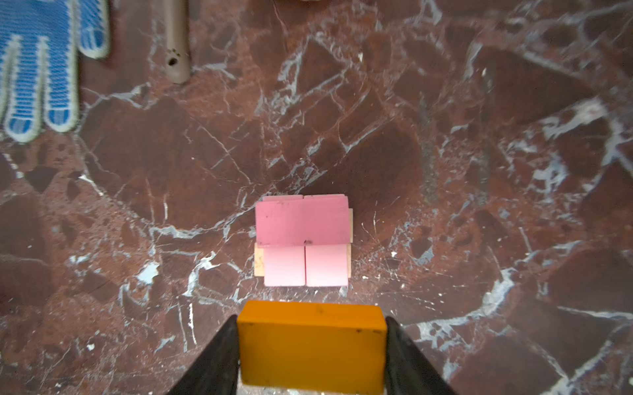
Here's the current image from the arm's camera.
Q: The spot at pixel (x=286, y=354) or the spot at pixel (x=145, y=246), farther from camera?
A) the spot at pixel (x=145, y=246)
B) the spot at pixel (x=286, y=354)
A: A)
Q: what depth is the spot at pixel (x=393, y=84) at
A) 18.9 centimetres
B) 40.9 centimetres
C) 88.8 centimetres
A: A)
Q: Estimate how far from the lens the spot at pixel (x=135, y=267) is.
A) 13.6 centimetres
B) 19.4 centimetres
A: B)
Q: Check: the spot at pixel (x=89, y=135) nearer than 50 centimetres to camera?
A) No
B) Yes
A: B)
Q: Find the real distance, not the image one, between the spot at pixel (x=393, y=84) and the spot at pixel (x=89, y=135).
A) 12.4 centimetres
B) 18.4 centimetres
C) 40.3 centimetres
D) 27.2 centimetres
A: D)
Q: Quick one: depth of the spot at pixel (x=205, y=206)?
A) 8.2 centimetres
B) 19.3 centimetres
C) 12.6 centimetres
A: B)
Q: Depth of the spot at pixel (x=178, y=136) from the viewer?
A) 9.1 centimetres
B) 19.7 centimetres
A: B)
